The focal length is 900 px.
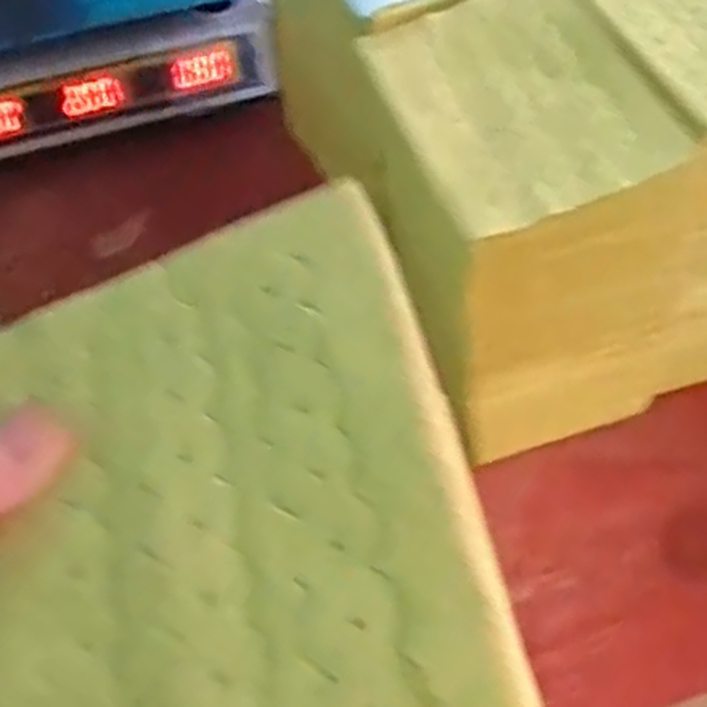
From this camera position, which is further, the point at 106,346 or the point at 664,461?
the point at 664,461

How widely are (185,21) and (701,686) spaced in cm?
57.7

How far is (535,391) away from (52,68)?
0.431 metres

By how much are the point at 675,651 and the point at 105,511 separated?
1.230ft

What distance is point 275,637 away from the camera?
0.189m

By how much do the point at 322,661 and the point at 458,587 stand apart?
32 millimetres

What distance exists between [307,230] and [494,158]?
214 millimetres

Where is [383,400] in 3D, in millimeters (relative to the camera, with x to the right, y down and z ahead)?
(7, 11, 208)

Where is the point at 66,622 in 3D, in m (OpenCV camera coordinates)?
(-0.065, 0.062, 0.208)

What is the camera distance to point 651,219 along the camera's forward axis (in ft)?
1.425

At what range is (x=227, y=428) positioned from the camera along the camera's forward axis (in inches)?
8.67

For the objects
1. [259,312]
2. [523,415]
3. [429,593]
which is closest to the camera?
[429,593]

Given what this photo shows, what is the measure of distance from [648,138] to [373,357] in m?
0.275

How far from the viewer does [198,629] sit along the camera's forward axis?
195 mm

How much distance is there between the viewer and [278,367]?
22.3 centimetres

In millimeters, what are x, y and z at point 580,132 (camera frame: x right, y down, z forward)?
(111, -107, 434)

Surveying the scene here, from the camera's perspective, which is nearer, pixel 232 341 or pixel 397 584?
pixel 397 584

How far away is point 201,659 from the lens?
7.52 inches

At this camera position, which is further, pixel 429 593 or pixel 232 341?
pixel 232 341

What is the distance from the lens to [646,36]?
469 mm

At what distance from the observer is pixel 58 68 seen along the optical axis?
2.229 ft

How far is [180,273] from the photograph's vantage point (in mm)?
251

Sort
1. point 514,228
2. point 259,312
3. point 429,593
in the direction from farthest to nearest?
point 514,228, point 259,312, point 429,593
